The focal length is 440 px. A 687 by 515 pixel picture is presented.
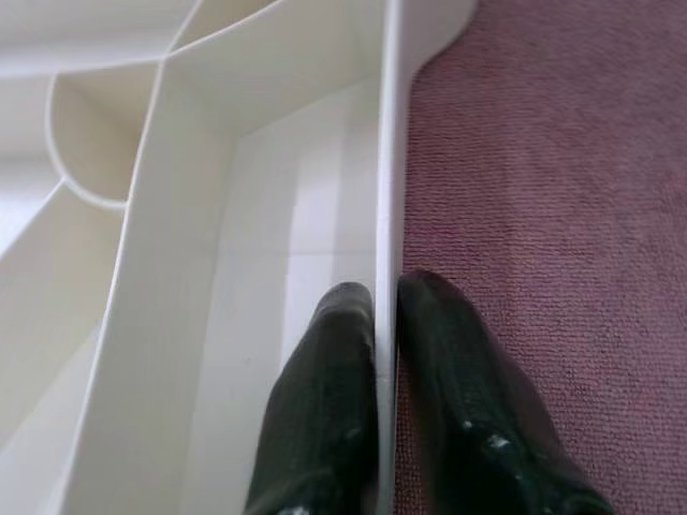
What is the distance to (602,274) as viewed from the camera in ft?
0.333

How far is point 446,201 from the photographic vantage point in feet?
0.388

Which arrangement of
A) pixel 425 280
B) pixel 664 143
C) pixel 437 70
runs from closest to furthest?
pixel 425 280
pixel 664 143
pixel 437 70

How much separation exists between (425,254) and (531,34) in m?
0.075

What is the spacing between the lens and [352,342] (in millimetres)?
69

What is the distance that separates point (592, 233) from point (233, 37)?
0.112 m

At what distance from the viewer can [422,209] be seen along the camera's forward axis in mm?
119

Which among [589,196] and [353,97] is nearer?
[589,196]

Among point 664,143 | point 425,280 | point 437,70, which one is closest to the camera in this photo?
point 425,280

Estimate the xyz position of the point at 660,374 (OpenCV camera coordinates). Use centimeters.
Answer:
(6.6, 2.5, 9.0)

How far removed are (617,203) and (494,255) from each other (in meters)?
0.032

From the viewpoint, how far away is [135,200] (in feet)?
0.395

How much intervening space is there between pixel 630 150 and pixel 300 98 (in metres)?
0.100

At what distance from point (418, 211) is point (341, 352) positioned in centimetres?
6.2

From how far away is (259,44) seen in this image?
5.13 inches

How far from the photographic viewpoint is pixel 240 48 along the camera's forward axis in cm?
13.1

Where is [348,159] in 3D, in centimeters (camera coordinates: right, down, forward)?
(0.1, -3.1, 14.0)

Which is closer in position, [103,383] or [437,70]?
[103,383]

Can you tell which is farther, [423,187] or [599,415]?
[423,187]

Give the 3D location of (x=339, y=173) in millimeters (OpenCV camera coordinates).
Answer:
(-2, -26, 139)

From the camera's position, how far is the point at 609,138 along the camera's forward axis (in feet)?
0.368

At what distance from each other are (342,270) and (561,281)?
58mm

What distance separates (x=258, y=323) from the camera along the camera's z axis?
5.08 inches
